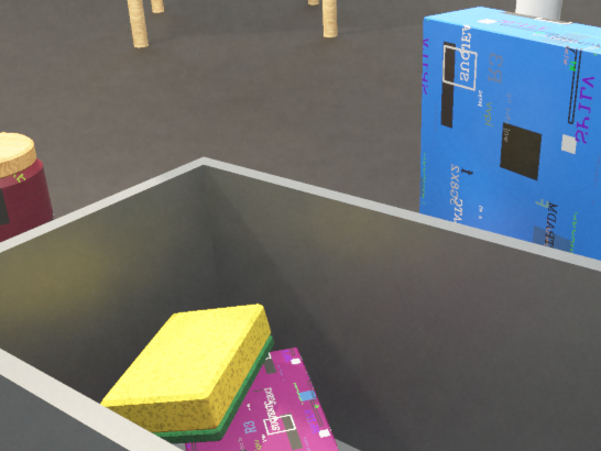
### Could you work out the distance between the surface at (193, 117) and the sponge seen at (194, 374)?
801mm

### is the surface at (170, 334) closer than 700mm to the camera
yes

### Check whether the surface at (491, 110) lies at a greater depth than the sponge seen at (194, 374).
yes

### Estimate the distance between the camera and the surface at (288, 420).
378mm

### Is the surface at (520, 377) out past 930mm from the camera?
no

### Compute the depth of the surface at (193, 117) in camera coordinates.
1119mm

